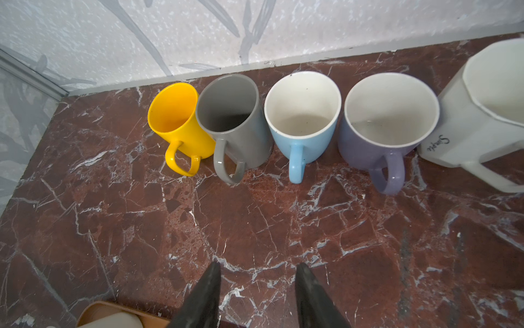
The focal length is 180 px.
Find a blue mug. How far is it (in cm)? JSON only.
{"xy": [303, 104], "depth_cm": 25.4}
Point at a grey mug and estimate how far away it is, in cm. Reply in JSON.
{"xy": [230, 114], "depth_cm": 27.1}
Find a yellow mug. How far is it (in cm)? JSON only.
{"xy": [172, 120], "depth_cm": 30.2}
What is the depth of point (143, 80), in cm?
47.7
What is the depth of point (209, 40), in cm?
38.1
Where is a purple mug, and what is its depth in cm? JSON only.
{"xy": [392, 111], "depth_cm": 23.7}
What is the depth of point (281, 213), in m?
0.272
